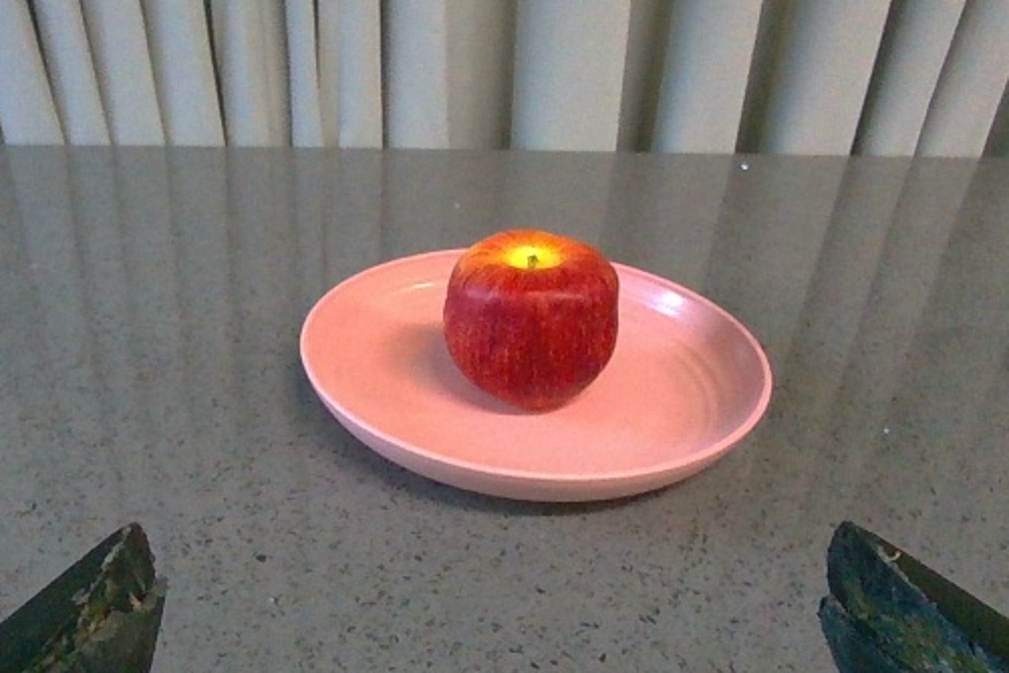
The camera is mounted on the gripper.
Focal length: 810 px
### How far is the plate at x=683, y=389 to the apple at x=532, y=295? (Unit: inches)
3.7 inches

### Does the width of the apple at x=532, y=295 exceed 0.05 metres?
yep

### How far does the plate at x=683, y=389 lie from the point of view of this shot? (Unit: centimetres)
34.8 centimetres

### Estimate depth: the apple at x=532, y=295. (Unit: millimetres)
302 millimetres

